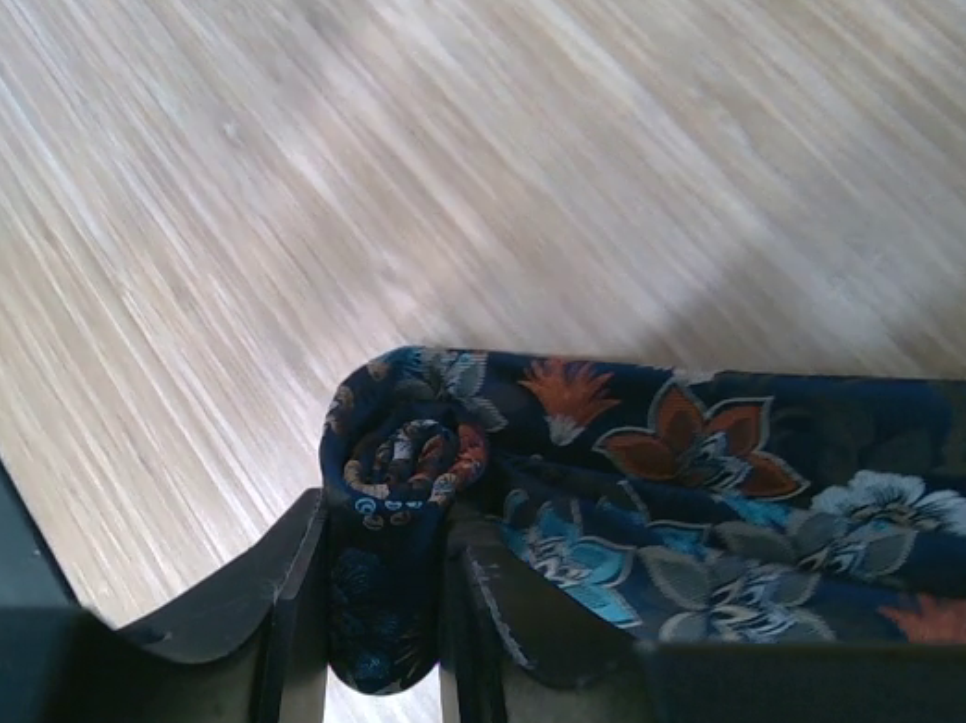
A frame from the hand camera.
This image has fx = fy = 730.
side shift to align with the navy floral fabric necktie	0.062m right.
